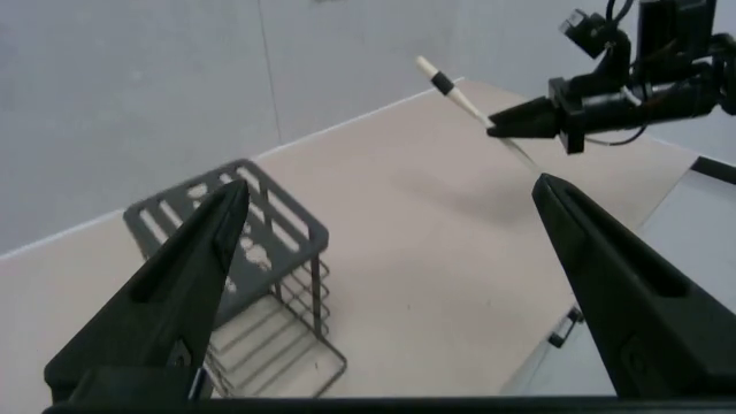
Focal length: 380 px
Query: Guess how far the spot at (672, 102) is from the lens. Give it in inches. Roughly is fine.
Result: 15
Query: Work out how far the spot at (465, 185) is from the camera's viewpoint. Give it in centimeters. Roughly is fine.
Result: 74
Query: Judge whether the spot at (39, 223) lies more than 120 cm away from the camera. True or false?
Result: False
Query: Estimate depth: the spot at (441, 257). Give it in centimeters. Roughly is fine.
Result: 57
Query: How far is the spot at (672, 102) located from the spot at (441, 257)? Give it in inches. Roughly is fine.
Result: 13
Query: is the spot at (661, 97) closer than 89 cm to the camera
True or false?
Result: True
